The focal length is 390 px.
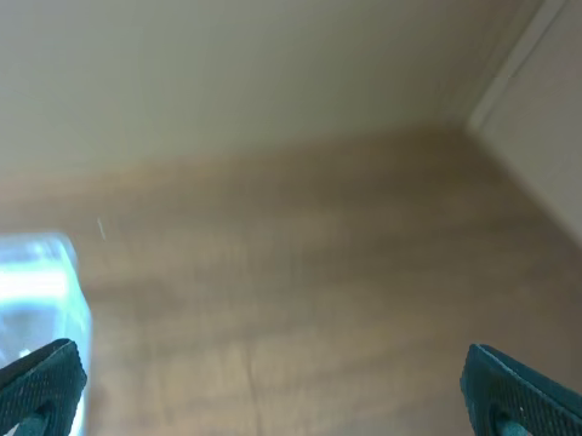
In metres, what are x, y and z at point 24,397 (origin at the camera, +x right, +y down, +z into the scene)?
(-0.050, 0.034, 0.071)

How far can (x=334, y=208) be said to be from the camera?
1.764 feet

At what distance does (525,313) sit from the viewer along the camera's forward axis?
1.535 feet

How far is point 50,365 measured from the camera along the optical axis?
7.9 cm

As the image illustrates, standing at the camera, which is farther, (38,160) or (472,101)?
(472,101)

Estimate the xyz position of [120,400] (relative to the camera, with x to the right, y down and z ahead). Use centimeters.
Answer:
(-15.4, 16.5, 34.7)

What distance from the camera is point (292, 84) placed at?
0.528 meters

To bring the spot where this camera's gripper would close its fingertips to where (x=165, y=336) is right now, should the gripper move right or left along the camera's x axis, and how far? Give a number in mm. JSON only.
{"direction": "left", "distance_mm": 122}

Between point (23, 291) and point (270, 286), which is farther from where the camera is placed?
point (270, 286)

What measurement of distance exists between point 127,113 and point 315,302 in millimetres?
322

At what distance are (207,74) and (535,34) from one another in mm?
465

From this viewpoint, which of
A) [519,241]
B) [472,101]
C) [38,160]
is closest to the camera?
[38,160]

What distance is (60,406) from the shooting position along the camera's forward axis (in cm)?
8.3

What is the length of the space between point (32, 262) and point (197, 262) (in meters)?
0.169

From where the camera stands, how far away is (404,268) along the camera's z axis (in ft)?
1.601

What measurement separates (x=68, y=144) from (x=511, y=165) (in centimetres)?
65.4

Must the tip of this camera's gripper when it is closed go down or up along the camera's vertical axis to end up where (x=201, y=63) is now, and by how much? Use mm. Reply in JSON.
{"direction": "up", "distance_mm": 218}

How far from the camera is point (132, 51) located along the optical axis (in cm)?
41.9

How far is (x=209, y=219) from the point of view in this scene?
1.629 ft

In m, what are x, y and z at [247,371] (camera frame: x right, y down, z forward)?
(-0.042, 0.149, 0.380)

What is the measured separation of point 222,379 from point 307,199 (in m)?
0.264

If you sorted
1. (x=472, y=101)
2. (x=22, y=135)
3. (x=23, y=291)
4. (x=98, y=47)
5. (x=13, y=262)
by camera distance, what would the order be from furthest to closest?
(x=472, y=101), (x=22, y=135), (x=98, y=47), (x=23, y=291), (x=13, y=262)

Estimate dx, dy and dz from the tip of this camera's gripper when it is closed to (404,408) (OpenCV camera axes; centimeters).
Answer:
(11.2, 14.7, 28.3)

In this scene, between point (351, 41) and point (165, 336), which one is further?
point (351, 41)

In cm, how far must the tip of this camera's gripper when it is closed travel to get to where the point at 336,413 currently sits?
31.3

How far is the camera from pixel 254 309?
1.393 feet

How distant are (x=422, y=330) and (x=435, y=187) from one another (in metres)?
0.243
